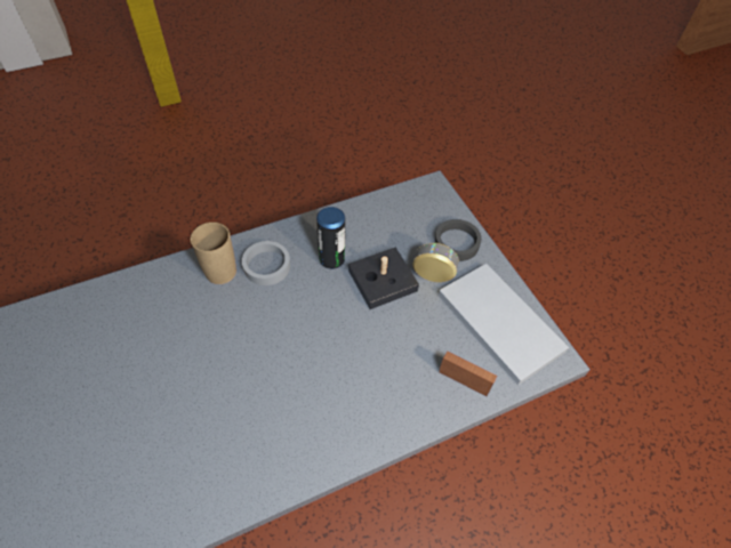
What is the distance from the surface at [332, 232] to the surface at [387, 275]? roughly 14.3 centimeters
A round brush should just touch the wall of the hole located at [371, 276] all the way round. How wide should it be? roughly 2.4 centimeters
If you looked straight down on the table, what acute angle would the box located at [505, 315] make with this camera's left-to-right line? roughly 56°
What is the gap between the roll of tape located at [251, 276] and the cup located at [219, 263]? roughly 1.3 centimeters
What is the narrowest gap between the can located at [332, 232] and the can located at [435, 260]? roughly 13.6 centimeters
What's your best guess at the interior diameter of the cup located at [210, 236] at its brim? roughly 6.6 centimeters
